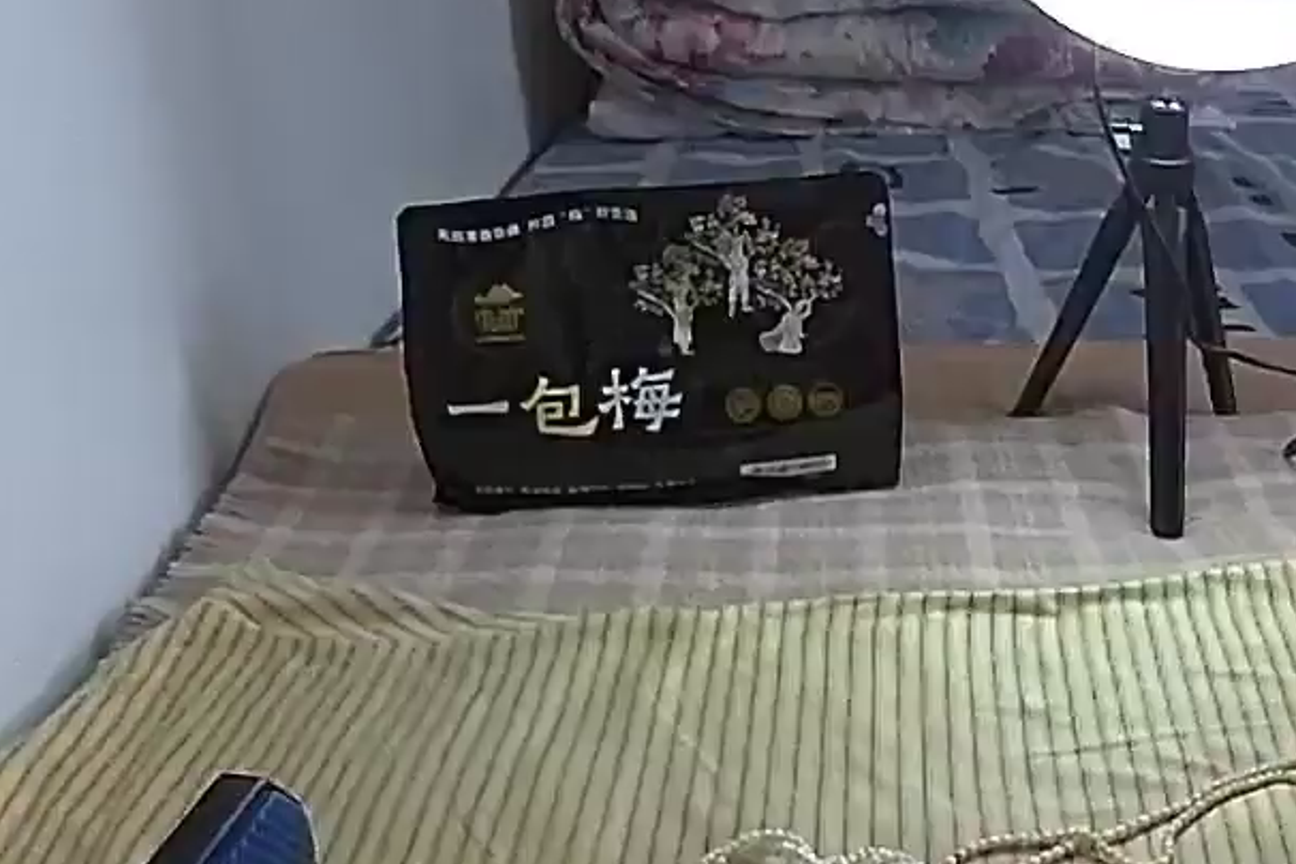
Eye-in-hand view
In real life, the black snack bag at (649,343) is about 234 mm long.
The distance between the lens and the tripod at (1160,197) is 609 mm.
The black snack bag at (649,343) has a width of 148 mm.
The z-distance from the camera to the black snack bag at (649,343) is 613 mm.
